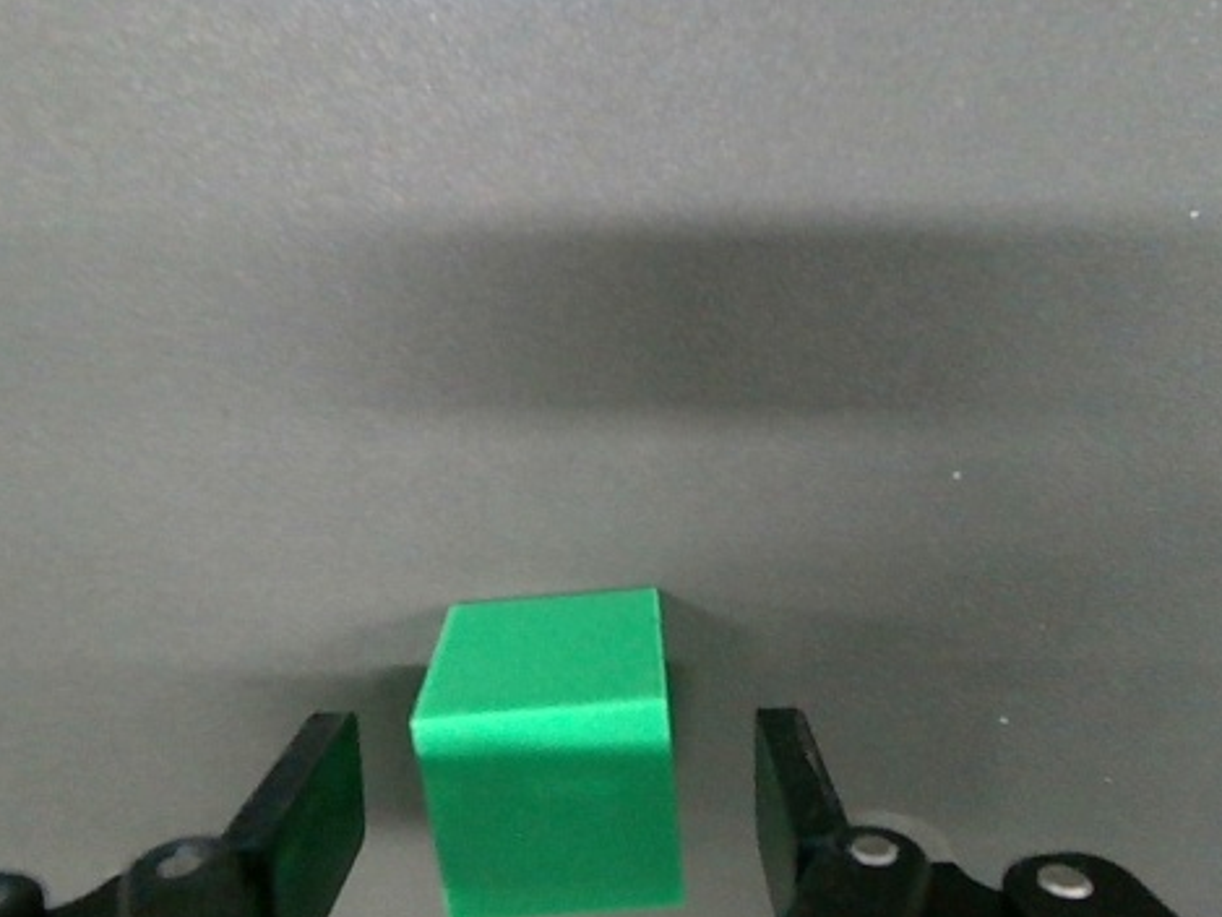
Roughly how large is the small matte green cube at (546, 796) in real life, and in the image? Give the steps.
Physical size ~ 4.5 cm
Opposite edges: (531, 600), (556, 912)
Size in pixels = sqrt((556 - 531)**2 + (912 - 600)**2) = 313 px
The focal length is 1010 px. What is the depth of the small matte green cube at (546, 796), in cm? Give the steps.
Depth = focal length * physical size / size in pixels = 1010 * 4.5 / 313 = 14.5 cm
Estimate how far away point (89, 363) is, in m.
0.15
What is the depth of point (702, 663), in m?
0.17
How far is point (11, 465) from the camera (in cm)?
15.9
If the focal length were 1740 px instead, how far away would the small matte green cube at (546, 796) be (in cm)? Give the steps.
Depth = focal length * physical size / size in pixels = 1740 * 4.5 / 313 = 25.0 cm
